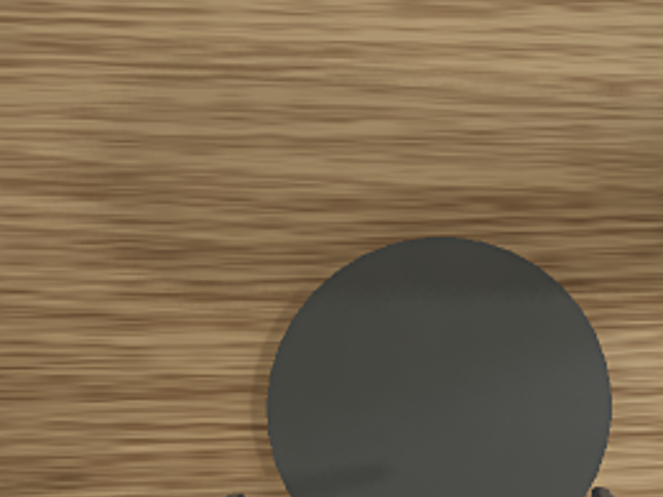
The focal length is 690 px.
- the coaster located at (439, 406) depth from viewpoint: 7.5 inches
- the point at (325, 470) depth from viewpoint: 7.6 inches
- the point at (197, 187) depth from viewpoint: 8.1 inches
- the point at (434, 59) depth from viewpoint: 7.9 inches
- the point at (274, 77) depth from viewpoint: 8.1 inches
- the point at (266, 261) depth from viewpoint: 8.0 inches
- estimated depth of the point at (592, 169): 7.6 inches
